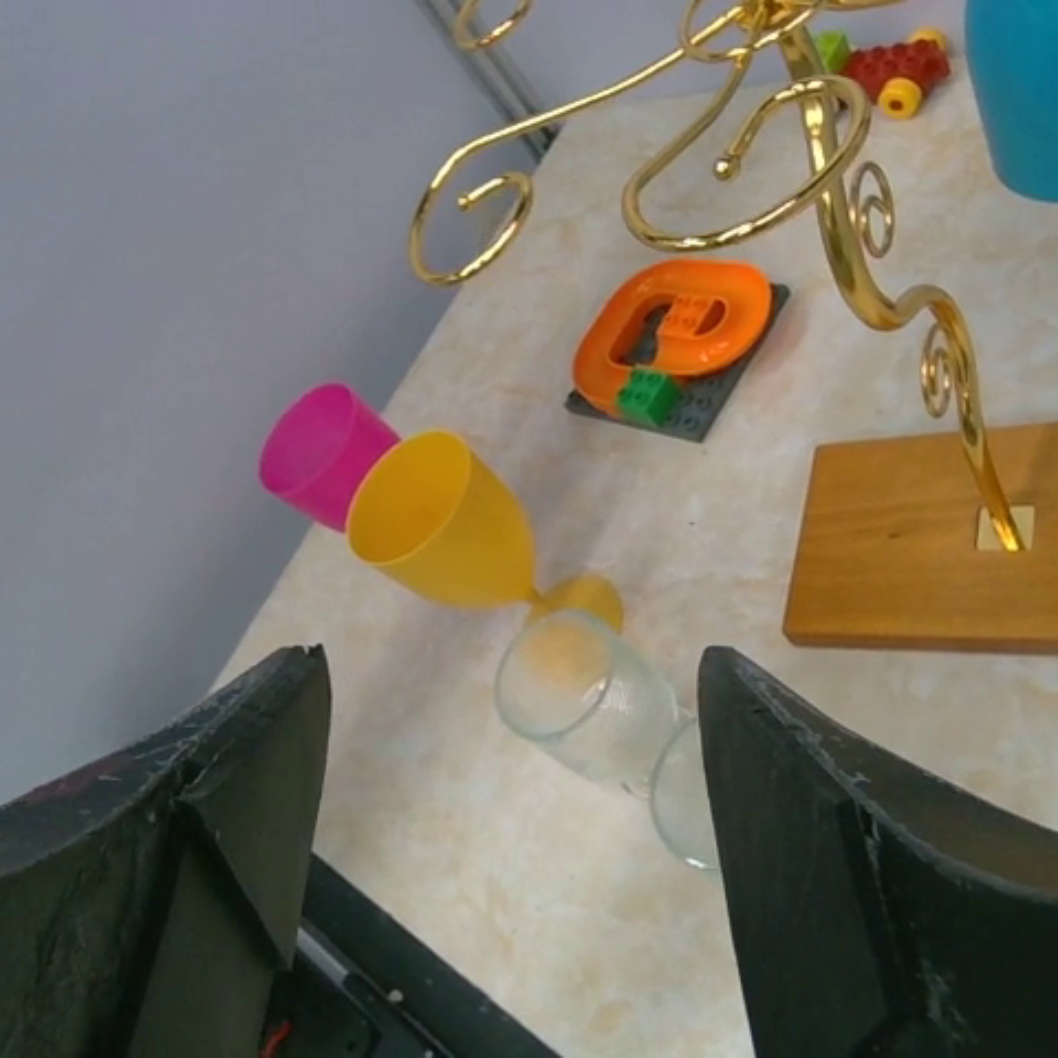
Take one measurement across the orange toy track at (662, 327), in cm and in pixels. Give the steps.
Actual span ≈ 15.0 cm
Edge pixels: (573, 367), (767, 282)
Span in the image = √((767 - 573)² + (367 - 282)²) = 212 px
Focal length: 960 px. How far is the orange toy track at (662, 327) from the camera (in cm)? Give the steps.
Depth = focal length · actual span / span in the image = 960 · 15.0 / 212 = 67.9 cm
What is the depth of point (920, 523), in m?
0.49
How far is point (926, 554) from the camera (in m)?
0.48
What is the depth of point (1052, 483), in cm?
46.3
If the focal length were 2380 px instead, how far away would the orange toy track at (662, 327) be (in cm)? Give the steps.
Depth = focal length · actual span / span in the image = 2380 · 15.0 / 212 = 168.4 cm
